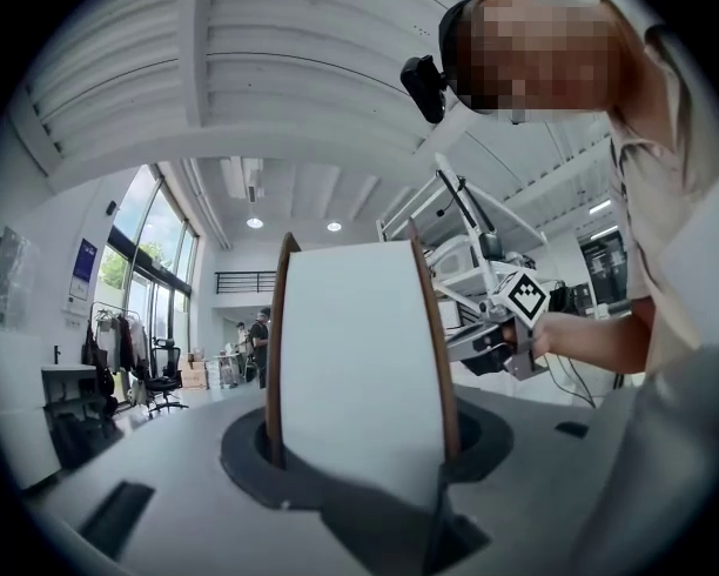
[request] What's nearer the camera in this picture, the spot at pixel (279, 207) or the spot at pixel (208, 307)?
[reply] the spot at pixel (208, 307)
[request] What's nearer the camera in this picture, the spot at pixel (425, 200) or the spot at pixel (310, 211)?
[reply] the spot at pixel (425, 200)
[request] What's nearer the camera in this picture, the spot at pixel (267, 234) or the spot at pixel (313, 194)?
[reply] the spot at pixel (313, 194)
[request] What is the distance between the camera and the spot at pixel (328, 186)? Measure in metres. Round it.
[reply] about 4.8m
[request] Please estimate how far the spot at pixel (313, 194) lies from the spot at pixel (267, 234). Measure in metres. Round it.
[reply] about 2.4m
